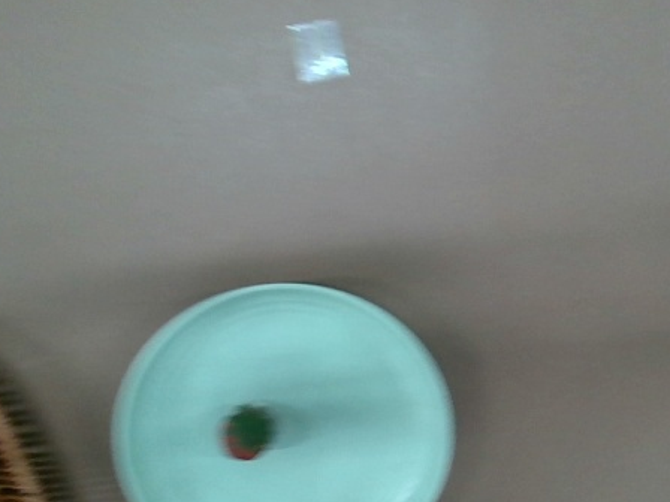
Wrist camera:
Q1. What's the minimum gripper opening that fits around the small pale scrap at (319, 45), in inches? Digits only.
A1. 1.1

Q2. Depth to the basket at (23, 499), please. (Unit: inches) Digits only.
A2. 13.6

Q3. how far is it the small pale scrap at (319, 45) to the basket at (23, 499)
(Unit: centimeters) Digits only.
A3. 31.7

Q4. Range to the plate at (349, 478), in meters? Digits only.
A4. 0.376

